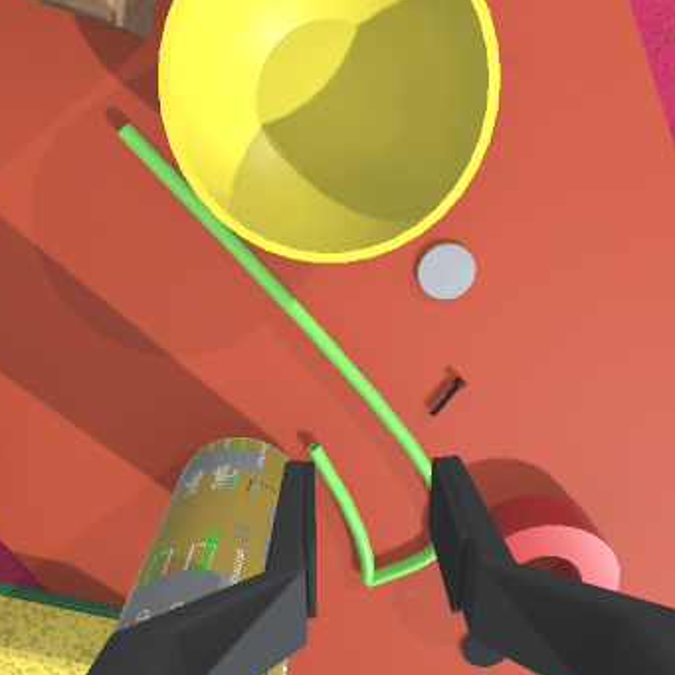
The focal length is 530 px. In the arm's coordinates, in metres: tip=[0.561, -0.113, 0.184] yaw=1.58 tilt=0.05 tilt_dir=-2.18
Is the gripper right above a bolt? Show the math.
Bolt: at (448, 396)
Spot straight below the gripper: (354, 311)
Gap right in the picture: about 0.039 m
Gap up in the picture: about -0.036 m
Picture right, in the arm's axes = (cos(yaw), sin(yaw)) = (cos(1.58), sin(1.58)) = (-0.009, 1.000)
Picture up, in the arm's axes = (-sin(yaw), cos(yaw)) = (-1.000, -0.009)
Move = gap right * picture right + gap up * picture up = 0.039 * (-0.009, 1.000) + (-0.036) * (-1.000, -0.009) = (0.036, 0.039) m
Target = tip + move = (0.561, -0.113) + (0.036, 0.039) = (0.597, -0.074) m
Length of the move = sqrt(0.036^2 + 0.039^2) = 0.053 m
Lined up (within 0.02 m)? 0.053 >= 0.02, so no
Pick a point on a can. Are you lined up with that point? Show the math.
Can: at (212, 537)
Spot straight below the gripper: (354, 311)
Gap right in the picture: about -0.047 m
Gap up in the picture: about -0.055 m
Picture right, in the arm's axes = (cos(yaw), sin(yaw)) = (cos(1.58), sin(1.58)) = (-0.009, 1.000)
Picture up, in the arm's axes = (-sin(yaw), cos(yaw)) = (-1.000, -0.009)
Move = gap right * picture right + gap up * picture up = -0.047 * (-0.009, 1.000) + (-0.055) * (-1.000, -0.009) = (0.055, -0.047) m
Target = tip + move = (0.561, -0.113) + (0.055, -0.047) = (0.616, -0.160) m
Length of the move = sqrt(0.055^2 + (-0.047)^2) = 0.072 m
Lined up (within 0.02 m)? 0.072 >= 0.02, so no
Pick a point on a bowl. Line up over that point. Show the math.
Bowl: at (329, 88)
Spot straight below the gripper: (354, 311)
Gap right in the picture: about -0.008 m
Gap up in the picture: about 0.080 m
Picture right, in the arm's axes = (cos(yaw), sin(yaw)) = (cos(1.58), sin(1.58)) = (-0.009, 1.000)
Picture up, in the arm's axes = (-sin(yaw), cos(yaw)) = (-1.000, -0.009)
Move = gap right * picture right + gap up * picture up = -0.008 * (-0.009, 1.000) + 0.080 * (-1.000, -0.009) = (-0.080, -0.009) m
Target = tip + move = (0.561, -0.113) + (-0.080, -0.009) = (0.481, -0.122) m
Length of the move = sqrt((-0.080)^2 + (-0.009)^2) = 0.081 m
Lined up already (within 0.02 m)? 0.081 >= 0.02, so no
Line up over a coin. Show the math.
Coin: at (446, 272)
Spot straight below the gripper: (354, 311)
Gap right in the picture: about 0.034 m
Gap up in the picture: about 0.017 m
Picture right, in the arm's axes = (cos(yaw), sin(yaw)) = (cos(1.58), sin(1.58)) = (-0.009, 1.000)
Picture up, in the arm's axes = (-sin(yaw), cos(yaw)) = (-1.000, -0.009)
Move = gap right * picture right + gap up * picture up = 0.034 * (-0.009, 1.000) + 0.017 * (-1.000, -0.009) = (-0.017, 0.034) m
Target = tip + move = (0.561, -0.113) + (-0.017, 0.034) = (0.544, -0.079) m
Length of the move = sqrt((-0.017)^2 + 0.034^2) = 0.038 m
Lined up already (within 0.02 m)? 0.038 >= 0.02, so no
